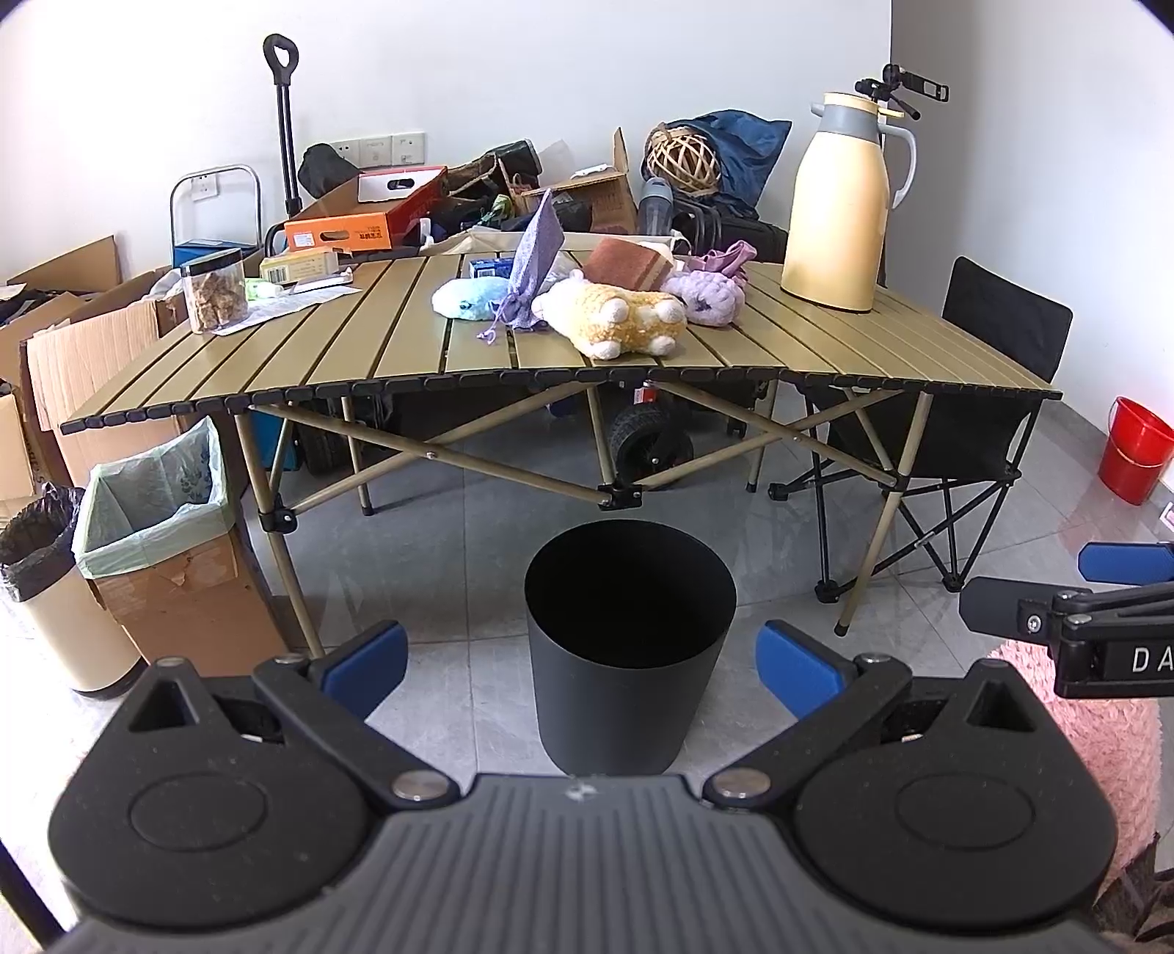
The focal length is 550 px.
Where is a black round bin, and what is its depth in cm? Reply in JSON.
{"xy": [630, 646], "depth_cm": 73.5}
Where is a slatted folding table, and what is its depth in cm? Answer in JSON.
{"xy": [366, 360], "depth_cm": 45.2}
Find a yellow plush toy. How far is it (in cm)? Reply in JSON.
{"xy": [624, 318], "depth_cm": 42.6}
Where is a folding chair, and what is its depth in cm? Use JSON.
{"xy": [976, 434], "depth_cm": 79.0}
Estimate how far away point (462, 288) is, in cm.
52.5
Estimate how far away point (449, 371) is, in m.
0.428
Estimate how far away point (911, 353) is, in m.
0.558
